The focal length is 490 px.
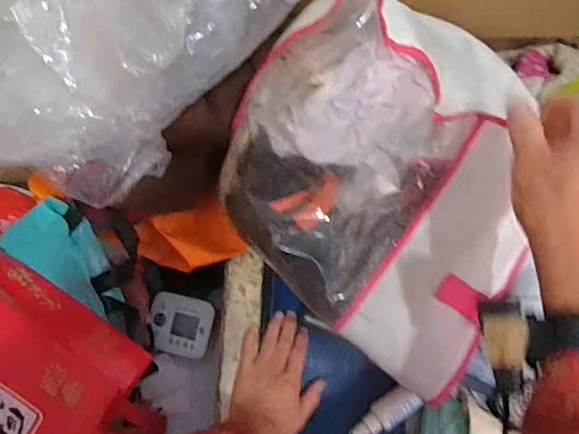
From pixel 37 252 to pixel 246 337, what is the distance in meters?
0.370

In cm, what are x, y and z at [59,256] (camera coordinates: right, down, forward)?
(-35.7, 6.2, 71.8)

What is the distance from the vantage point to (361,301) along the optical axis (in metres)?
0.570

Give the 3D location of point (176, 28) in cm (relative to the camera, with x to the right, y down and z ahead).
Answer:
(-9.8, -16.2, 41.1)

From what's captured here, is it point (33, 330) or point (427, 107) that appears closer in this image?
point (427, 107)

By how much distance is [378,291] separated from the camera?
57.1 cm

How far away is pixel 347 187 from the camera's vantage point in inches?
22.17

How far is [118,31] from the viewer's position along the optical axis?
1.399 feet

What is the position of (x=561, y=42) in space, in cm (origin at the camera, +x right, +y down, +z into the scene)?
(38.9, -25.2, 75.2)

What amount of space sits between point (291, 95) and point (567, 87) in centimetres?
44.8

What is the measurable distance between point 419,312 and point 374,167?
0.170 metres

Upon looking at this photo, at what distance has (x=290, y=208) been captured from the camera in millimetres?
554

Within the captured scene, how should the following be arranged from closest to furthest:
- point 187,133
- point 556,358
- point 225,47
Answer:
1. point 556,358
2. point 225,47
3. point 187,133

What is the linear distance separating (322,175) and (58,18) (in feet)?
1.002

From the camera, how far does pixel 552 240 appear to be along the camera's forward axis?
0.351 m

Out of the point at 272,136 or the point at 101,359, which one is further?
the point at 101,359

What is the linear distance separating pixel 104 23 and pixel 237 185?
0.235 m

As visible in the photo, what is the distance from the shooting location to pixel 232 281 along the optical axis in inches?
27.69

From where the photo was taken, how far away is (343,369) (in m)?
0.681

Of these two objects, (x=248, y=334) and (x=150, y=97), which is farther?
(x=248, y=334)

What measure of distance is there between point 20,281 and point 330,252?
48.4 cm

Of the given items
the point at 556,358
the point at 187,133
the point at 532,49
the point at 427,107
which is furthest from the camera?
the point at 532,49

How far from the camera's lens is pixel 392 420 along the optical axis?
65.0 cm
